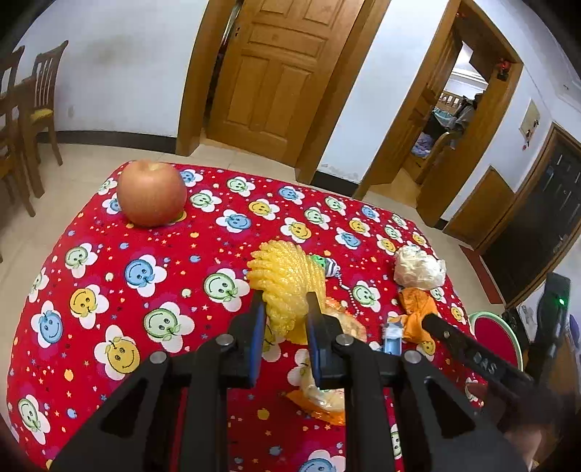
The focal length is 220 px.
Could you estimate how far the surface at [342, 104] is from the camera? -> 114.4cm
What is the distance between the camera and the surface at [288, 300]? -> 10.5cm
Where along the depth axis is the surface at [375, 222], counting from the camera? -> 34.4cm
